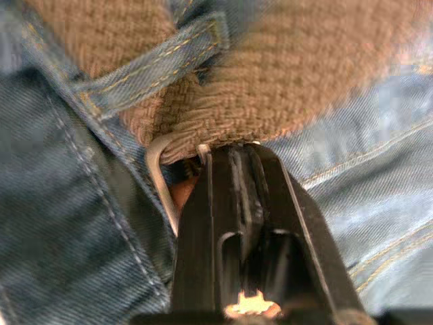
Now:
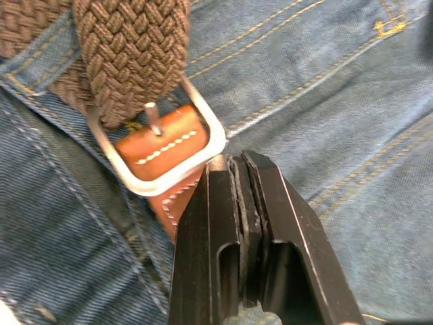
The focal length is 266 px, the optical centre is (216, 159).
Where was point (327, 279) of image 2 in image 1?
on the gripper
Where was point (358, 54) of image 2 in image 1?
[416, 130]
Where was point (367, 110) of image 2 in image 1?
[416, 191]
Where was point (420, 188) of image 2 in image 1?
out of view
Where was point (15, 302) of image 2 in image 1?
out of view
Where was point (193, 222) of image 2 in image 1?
on the gripper
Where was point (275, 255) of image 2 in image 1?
on the gripper
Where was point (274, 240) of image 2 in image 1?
on the gripper
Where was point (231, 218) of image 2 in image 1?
on the gripper
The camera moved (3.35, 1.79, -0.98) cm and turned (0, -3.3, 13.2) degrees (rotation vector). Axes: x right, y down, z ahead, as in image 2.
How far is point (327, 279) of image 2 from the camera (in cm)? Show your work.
In image 1: it moves with the camera, so can't triangulate
Depth by eye ≈ 5.5 cm
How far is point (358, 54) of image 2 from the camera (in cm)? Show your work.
In image 1: (416, 130)
Lens distortion: small
With the camera's turn undone = (416, 130) rotated by (0, 3.3, -13.2) degrees = (428, 80)
Parallax in x = 428 − 358 = 70 px
Pixels from centre = 428 − 216 = 212 px
Depth = (focal length × move right − pixels from centre × move ahead) ÷ parallax = (266 × 3.35 − 212 × (-0.98)) ÷ 70 = (891.1 − (-207.76)) ÷ 70 = 1098.86 ÷ 70 = 15.7 cm
